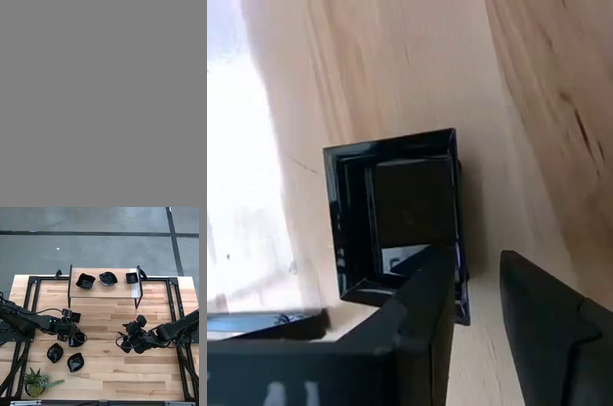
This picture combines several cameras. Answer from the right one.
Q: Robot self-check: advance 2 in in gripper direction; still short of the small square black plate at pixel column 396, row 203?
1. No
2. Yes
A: 1
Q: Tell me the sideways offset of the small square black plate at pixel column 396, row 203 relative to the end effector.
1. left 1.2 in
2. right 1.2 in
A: 1
